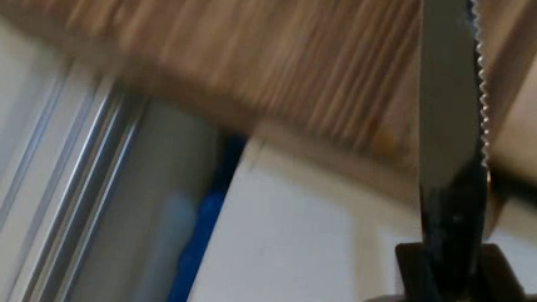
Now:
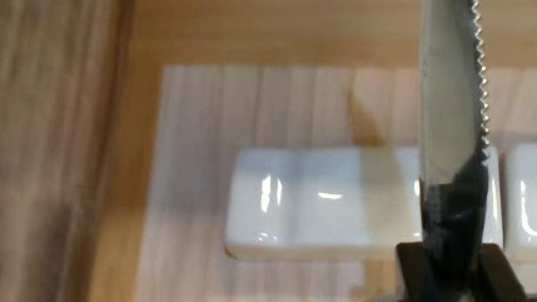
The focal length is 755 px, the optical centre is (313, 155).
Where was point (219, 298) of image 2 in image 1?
out of view
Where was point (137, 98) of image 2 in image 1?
out of view
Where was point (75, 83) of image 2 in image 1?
out of view
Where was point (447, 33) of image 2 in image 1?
moved
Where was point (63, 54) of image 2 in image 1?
out of view
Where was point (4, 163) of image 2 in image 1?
out of view
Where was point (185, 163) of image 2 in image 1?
out of view
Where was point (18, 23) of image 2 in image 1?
out of view
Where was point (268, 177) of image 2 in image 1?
out of view
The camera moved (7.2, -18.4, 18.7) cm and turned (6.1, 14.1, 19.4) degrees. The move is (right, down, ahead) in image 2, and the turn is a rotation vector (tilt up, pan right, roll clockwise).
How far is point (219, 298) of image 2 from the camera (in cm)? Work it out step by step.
Match in image 1: out of view, so can't triangulate
Depth: about 30.5 cm
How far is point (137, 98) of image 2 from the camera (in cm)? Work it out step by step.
Match in image 1: out of view, so can't triangulate
Depth: about 33.5 cm
